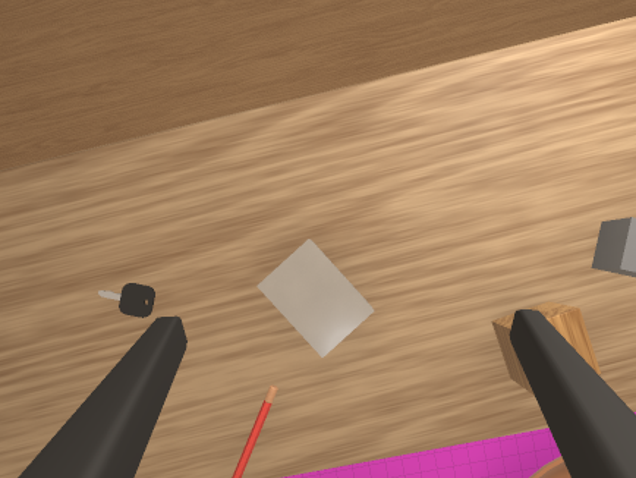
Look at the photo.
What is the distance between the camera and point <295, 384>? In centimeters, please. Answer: 36 centimeters
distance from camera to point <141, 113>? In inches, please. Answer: 43 inches
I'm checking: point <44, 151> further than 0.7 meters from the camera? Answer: Yes
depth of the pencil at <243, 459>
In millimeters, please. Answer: 356 millimeters
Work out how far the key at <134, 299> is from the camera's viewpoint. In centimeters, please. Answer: 37 centimeters
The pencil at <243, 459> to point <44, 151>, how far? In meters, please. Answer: 1.00 meters
